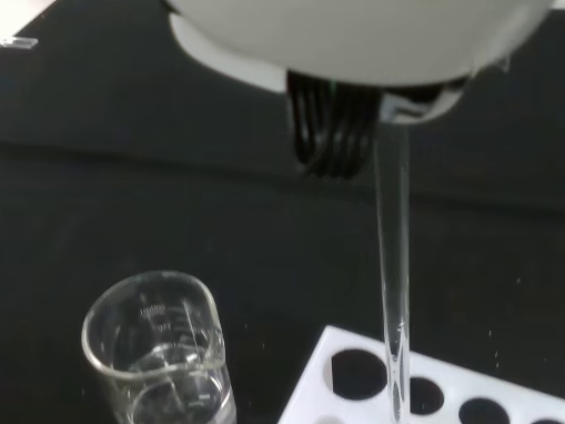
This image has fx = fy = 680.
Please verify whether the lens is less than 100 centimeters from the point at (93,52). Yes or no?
Yes
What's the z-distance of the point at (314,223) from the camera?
52.4 centimeters
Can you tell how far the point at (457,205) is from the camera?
52.6 centimeters
